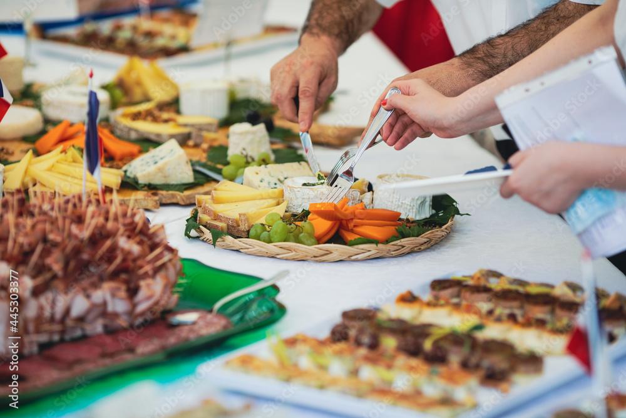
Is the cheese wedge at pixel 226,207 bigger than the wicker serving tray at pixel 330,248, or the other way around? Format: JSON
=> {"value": "wicker serving tray"}
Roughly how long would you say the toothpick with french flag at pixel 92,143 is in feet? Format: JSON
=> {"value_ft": 0.5}
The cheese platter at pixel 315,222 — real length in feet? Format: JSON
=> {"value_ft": 1.2}
